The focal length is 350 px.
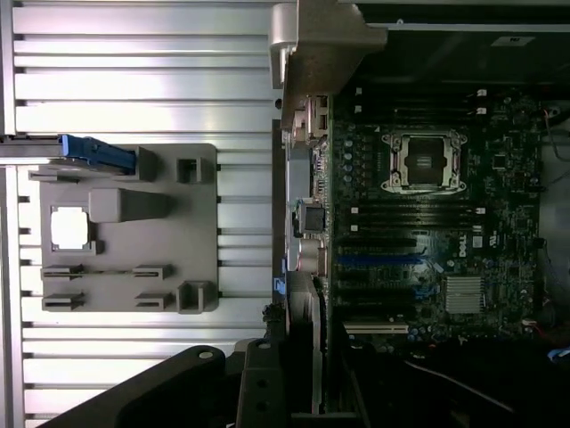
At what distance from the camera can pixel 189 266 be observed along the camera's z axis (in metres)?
0.44

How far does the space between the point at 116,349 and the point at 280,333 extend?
411 millimetres

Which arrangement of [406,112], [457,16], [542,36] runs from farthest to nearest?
[406,112] → [542,36] → [457,16]

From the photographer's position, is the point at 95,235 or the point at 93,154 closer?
the point at 93,154

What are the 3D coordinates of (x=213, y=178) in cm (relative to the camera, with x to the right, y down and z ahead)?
(-8.8, -4.9, 43.4)

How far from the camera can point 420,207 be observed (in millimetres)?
419

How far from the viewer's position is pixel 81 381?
1.478 ft

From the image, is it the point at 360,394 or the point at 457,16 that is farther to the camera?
the point at 457,16

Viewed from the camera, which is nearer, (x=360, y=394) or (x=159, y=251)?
(x=360, y=394)

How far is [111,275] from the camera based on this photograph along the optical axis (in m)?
0.43

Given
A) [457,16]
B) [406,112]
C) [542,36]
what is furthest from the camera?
[406,112]

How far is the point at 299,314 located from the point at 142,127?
386 mm

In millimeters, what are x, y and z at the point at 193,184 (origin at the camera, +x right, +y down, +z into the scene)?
(-110, -42, 425)

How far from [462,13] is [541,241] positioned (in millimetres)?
284

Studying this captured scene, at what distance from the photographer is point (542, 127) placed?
418mm

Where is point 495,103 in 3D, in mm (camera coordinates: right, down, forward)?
(254, -137, 417)

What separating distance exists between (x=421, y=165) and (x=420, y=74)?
0.10 meters

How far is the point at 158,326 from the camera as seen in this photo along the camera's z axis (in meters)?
0.45

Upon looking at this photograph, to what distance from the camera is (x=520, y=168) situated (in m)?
0.42

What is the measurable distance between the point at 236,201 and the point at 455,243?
0.27m

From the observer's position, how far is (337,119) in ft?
1.36

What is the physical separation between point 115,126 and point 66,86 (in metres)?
0.08

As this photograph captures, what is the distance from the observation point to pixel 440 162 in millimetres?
416
